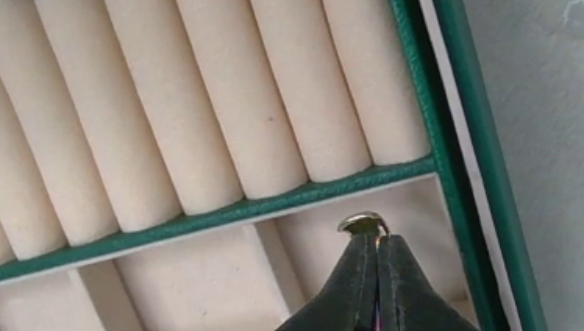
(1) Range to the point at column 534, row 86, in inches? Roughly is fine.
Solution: 7 inches.
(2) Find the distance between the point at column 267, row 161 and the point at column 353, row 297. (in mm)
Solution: 59 millimetres.
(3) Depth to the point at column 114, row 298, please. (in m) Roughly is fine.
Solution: 0.19 metres.
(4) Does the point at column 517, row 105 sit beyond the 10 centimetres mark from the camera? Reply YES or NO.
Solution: YES.
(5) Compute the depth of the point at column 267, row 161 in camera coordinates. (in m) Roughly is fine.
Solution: 0.16 metres.
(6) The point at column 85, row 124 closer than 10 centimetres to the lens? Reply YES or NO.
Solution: NO.
